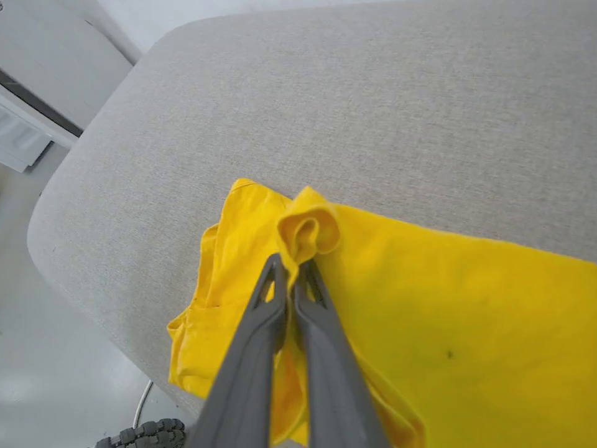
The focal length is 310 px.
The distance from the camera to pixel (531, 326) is 16.1 cm.
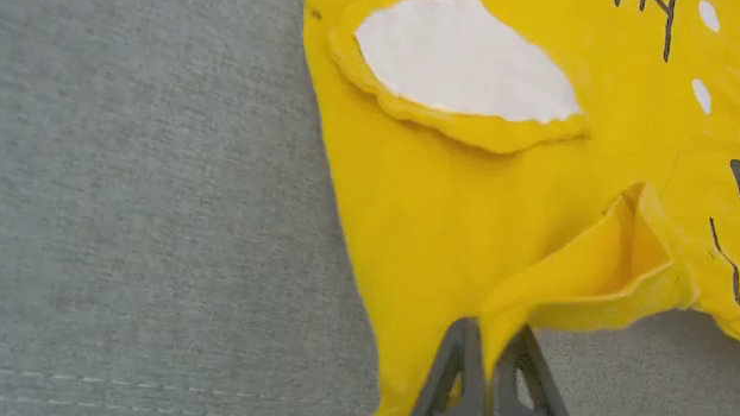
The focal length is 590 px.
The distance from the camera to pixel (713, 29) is 28.8 cm.
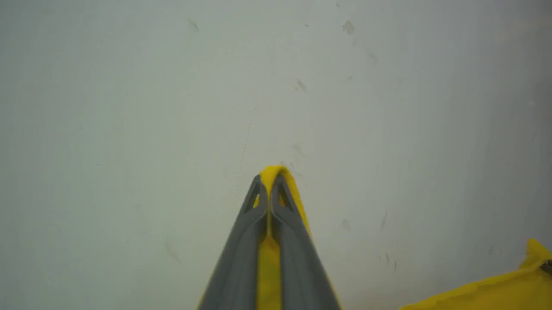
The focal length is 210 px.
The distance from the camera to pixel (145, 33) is 24.6 cm.
